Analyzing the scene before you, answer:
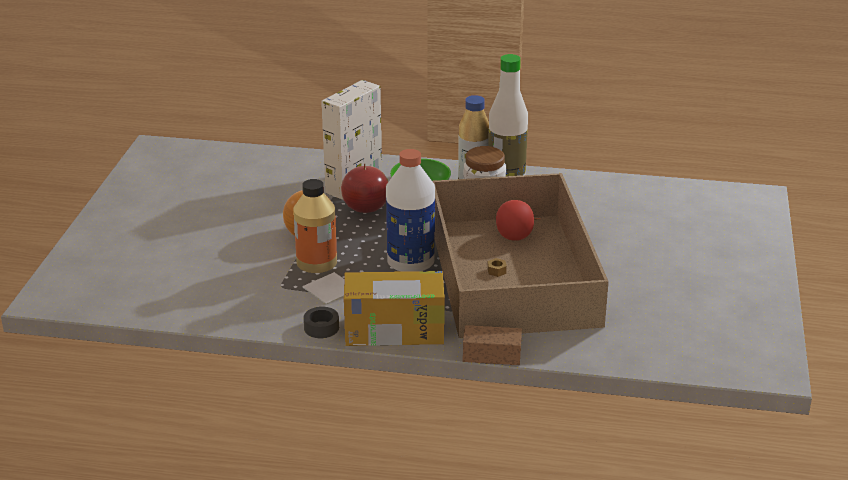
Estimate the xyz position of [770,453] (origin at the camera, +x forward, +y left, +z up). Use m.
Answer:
(3.001, -0.769, -0.474)

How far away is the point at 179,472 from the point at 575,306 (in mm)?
1418

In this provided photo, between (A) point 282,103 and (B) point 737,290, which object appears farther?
(A) point 282,103

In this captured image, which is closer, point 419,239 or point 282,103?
point 419,239

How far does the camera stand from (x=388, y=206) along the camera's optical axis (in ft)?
6.286

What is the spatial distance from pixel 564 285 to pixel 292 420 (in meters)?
1.440

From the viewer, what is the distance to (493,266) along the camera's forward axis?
6.348ft

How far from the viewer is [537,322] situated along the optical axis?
1817 millimetres

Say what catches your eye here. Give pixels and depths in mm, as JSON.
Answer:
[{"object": "box", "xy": [394, 308], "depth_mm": 1770}, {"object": "tile", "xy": [327, 288], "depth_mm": 1913}]

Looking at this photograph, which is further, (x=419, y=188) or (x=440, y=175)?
(x=440, y=175)

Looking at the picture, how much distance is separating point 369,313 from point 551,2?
368.3cm

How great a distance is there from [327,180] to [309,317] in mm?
364

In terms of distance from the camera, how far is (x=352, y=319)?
5.832 feet

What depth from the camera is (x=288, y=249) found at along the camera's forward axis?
2.007 meters

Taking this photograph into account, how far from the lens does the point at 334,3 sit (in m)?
5.259

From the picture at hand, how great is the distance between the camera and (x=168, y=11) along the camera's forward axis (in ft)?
17.028

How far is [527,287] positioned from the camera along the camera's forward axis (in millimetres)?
1785

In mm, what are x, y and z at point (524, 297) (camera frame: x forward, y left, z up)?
(1793, -133, -76)
